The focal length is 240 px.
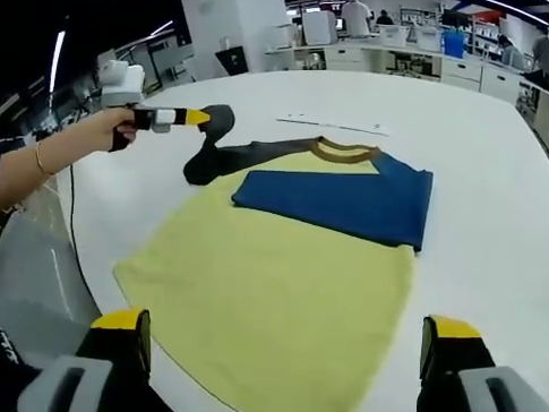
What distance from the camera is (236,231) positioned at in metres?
0.33

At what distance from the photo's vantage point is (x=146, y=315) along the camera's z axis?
0.321 ft

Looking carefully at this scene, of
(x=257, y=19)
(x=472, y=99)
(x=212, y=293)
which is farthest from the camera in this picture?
(x=257, y=19)

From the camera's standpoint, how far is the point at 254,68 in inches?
100.82

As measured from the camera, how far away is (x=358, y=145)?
16.44 inches

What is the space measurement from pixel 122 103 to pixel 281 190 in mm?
279

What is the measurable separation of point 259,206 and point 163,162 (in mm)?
350

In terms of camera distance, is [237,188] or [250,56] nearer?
[237,188]

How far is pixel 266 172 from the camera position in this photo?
0.41 metres

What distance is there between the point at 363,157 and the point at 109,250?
479 millimetres

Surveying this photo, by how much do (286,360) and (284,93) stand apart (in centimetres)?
81.1

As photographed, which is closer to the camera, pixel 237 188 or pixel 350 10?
pixel 237 188

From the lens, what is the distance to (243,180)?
0.41 meters

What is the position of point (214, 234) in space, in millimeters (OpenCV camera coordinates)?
(-84, 41, 328)

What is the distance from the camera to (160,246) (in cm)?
33.3

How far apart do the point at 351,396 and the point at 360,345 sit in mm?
51

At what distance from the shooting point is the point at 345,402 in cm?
14.5

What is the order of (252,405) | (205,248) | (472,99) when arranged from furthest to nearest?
(472,99), (205,248), (252,405)

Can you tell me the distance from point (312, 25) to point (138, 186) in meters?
2.39

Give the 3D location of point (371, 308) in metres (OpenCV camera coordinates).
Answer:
(0.095, 0.102, 0.207)

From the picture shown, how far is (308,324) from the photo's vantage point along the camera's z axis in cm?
21.1

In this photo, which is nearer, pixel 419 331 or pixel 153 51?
pixel 419 331

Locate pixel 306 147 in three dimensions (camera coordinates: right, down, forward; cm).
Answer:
(6.1, -11.3, 45.2)
